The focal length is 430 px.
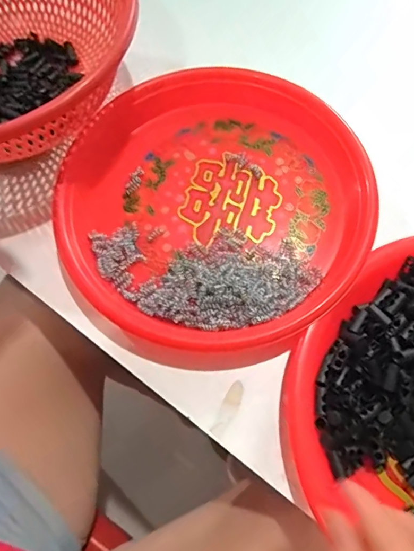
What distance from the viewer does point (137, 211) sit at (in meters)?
0.364

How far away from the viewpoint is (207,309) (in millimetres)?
326

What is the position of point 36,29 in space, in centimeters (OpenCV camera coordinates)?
(-17.7, -25.7, 43.7)

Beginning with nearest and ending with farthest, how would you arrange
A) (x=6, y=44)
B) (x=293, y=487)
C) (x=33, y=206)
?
(x=293, y=487) < (x=33, y=206) < (x=6, y=44)

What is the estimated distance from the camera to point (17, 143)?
1.059 ft

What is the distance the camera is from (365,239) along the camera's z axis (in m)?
0.318

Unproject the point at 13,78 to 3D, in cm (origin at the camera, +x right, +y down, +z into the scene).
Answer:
(-18.9, -19.3, 41.3)

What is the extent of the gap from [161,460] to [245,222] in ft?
1.756

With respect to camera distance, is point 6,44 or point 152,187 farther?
point 6,44

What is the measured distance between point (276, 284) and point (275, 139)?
0.481ft

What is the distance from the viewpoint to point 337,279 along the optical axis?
31.4 cm

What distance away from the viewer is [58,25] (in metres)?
0.433

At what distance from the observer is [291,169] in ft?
1.220

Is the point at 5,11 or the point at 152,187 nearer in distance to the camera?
the point at 152,187

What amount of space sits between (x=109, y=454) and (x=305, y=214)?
0.570m

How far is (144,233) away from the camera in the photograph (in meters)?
0.356

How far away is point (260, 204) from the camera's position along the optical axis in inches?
14.18

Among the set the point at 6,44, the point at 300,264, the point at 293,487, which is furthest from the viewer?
the point at 6,44

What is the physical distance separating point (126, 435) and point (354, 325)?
540 mm

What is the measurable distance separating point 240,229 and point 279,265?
4.5cm

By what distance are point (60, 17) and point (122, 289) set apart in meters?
0.300

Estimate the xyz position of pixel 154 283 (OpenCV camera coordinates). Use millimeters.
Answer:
(-41, 6, 338)

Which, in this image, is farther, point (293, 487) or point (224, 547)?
point (224, 547)
